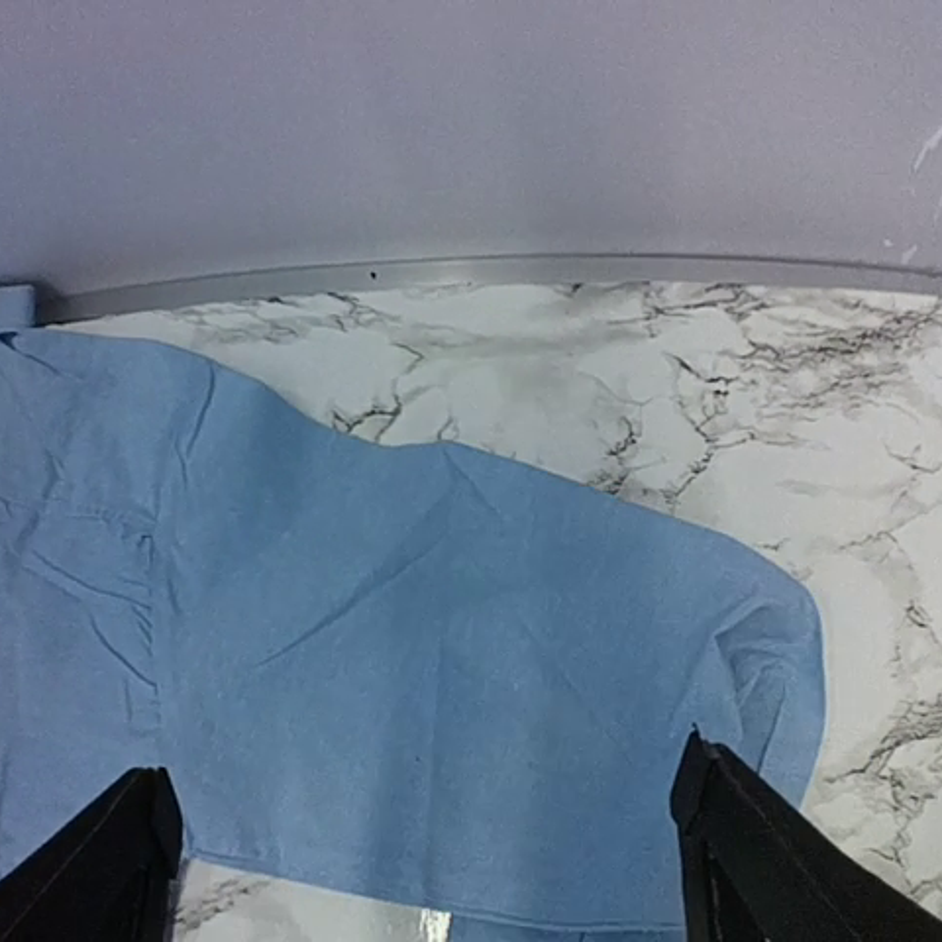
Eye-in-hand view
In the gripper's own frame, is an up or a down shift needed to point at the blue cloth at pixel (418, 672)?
Down.
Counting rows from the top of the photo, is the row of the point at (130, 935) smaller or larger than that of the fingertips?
Larger.
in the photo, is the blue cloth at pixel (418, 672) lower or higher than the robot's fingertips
Higher.
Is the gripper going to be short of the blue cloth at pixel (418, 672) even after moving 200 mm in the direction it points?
No.
